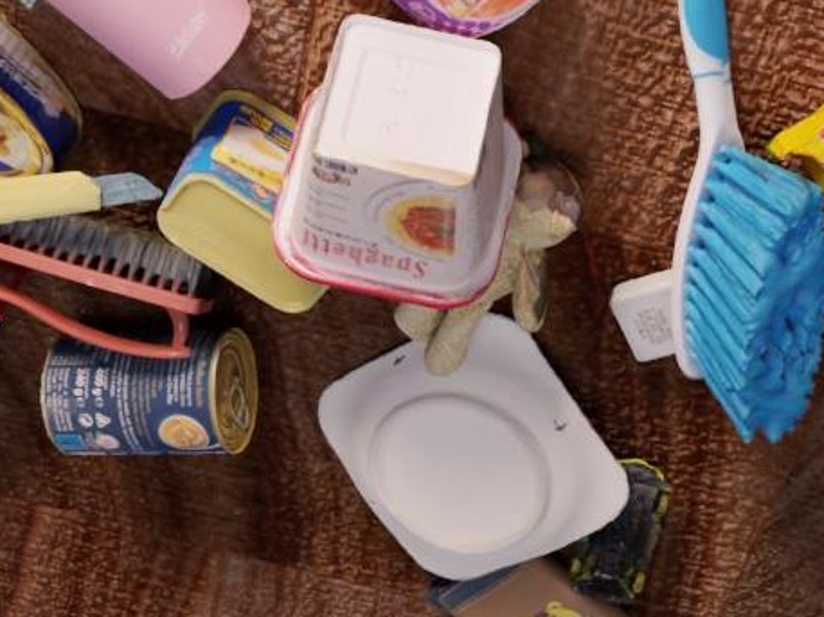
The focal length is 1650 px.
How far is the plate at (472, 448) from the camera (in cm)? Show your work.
Edges: (400, 346), (541, 557)
Physical size ≈ 15.4 cm
Size in pixels = √((541 - 400)² + (557 - 346)²) = 254 px
Depth = focal length · physical size / size in pixels = 1650 · 15.4 / 254 = 100.0 cm
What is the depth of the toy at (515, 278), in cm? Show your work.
Edges: (575, 178), (427, 370)
Physical size ≈ 13.4 cm
Size in pixels = √((575 - 427)² + (370 - 178)²) = 242 px
Depth = focal length · physical size / size in pixels = 1650 · 13.4 / 242 = 91.4 cm
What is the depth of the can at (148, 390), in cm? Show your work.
Edges: (40, 394), (258, 390)
Physical size ≈ 13.1 cm
Size in pixels = √((258 - 40)² + (394 - 390)²) = 218 px
Depth = focal length · physical size / size in pixels = 1650 · 13.1 / 218 = 99.2 cm
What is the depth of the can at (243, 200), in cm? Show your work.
Edges: (166, 191), (327, 288)
Physical size ≈ 10.2 cm
Size in pixels = √((327 - 166)² + (288 - 191)²) = 188 px
Depth = focal length · physical size / size in pixels = 1650 · 10.2 / 188 = 89.5 cm
